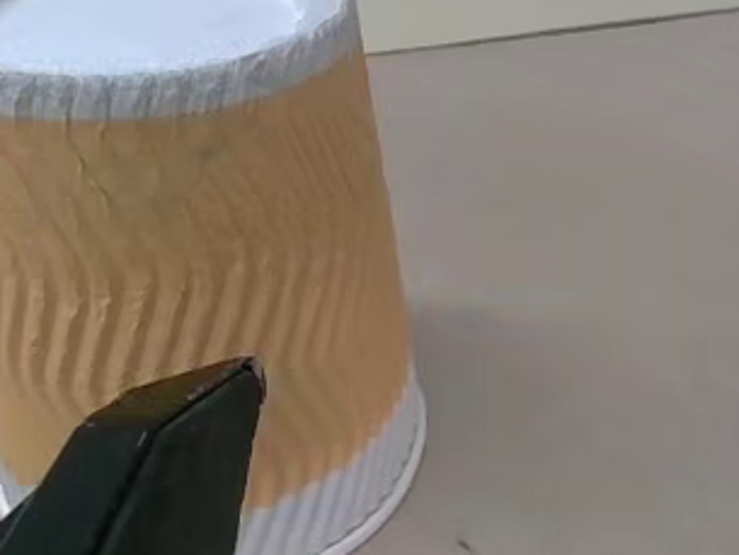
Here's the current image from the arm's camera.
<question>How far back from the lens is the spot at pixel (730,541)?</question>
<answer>~16.7 cm</answer>
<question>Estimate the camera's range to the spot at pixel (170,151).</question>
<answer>~13.7 cm</answer>
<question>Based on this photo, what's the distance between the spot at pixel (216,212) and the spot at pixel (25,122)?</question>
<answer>~2.7 cm</answer>
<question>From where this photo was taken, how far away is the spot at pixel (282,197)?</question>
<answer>~14.8 cm</answer>
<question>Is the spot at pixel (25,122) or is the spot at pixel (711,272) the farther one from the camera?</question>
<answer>the spot at pixel (711,272)</answer>
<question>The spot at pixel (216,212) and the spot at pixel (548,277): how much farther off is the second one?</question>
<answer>~8.6 cm</answer>
